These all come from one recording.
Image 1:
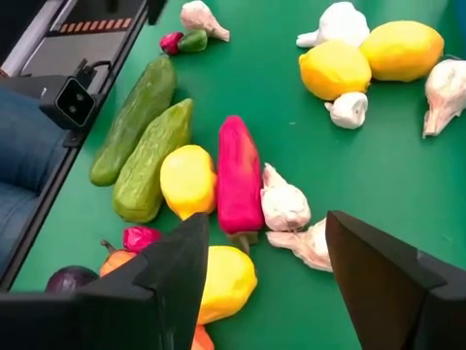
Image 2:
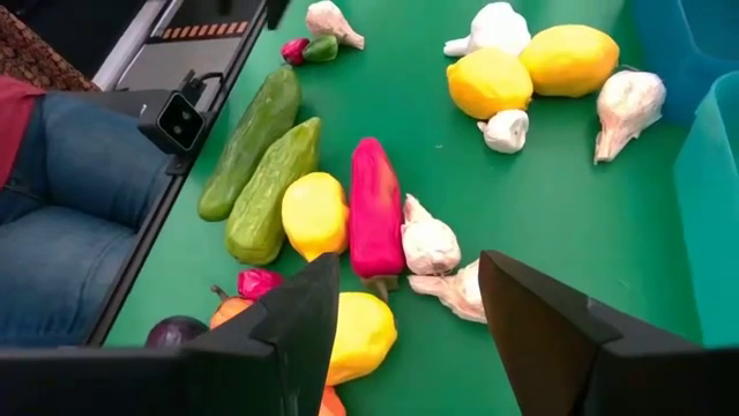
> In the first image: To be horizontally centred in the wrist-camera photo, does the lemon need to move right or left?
left
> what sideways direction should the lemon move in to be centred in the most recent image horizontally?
left
